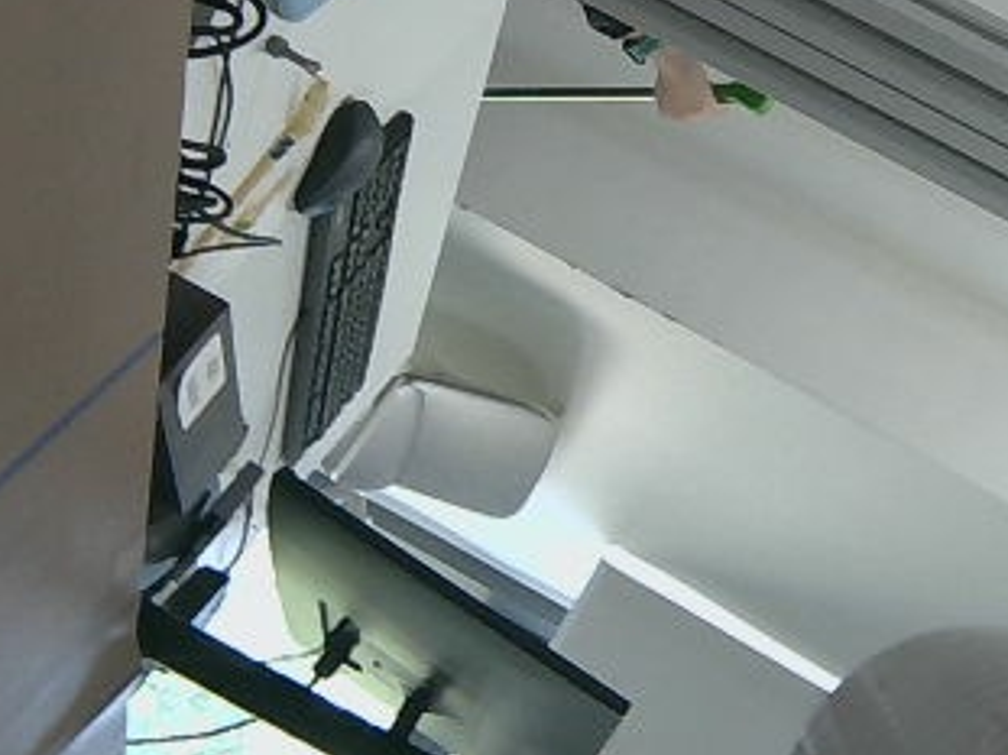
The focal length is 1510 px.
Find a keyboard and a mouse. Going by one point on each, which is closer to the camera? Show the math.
Keyboard: pixel (354, 231), depth ~ 137.7 cm
Mouse: pixel (348, 150), depth ~ 123.7 cm
Comparison: 123.7 < 137.7
Answer: mouse
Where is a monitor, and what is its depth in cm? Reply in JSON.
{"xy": [478, 682], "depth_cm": 117.8}
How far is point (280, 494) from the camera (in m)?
1.120
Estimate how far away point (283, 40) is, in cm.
107.0
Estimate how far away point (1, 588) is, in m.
0.838
